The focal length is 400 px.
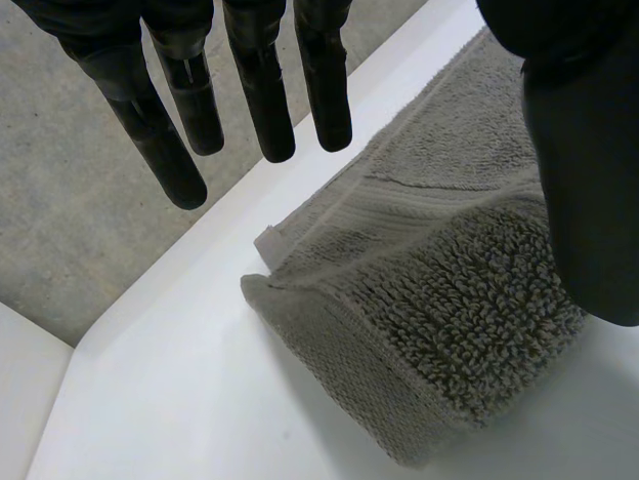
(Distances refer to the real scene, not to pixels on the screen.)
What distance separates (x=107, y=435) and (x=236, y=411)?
0.144 m

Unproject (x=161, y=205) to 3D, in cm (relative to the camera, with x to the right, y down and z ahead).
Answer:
(-21.4, -4.6, 54.4)

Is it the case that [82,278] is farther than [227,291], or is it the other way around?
[82,278]

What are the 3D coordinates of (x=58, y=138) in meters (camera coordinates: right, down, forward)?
(-0.313, -0.121, 0.482)

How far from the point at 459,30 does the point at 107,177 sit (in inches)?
17.64

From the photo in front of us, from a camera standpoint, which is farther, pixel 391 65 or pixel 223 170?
pixel 223 170

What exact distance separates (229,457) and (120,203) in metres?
0.424

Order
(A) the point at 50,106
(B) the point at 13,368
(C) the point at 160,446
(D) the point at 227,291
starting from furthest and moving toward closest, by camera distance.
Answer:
(A) the point at 50,106
(B) the point at 13,368
(D) the point at 227,291
(C) the point at 160,446

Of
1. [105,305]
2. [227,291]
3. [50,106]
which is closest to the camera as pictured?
[227,291]

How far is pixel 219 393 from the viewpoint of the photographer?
0.237 meters

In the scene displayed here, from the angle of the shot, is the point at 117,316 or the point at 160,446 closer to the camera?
the point at 160,446

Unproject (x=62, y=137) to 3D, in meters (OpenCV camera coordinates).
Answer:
(-0.309, -0.123, 0.483)

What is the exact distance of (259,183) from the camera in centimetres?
49.5

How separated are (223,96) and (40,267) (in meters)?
0.322

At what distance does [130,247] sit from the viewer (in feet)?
1.775

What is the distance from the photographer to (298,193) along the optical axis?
38.3 centimetres

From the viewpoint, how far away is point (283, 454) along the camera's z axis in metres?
0.173

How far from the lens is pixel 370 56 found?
0.598 meters

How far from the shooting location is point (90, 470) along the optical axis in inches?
10.61

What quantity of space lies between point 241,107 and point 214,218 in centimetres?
16.1

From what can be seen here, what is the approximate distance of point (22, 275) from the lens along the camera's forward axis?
0.502 metres

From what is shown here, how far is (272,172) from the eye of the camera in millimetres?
491

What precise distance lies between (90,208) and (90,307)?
0.135m
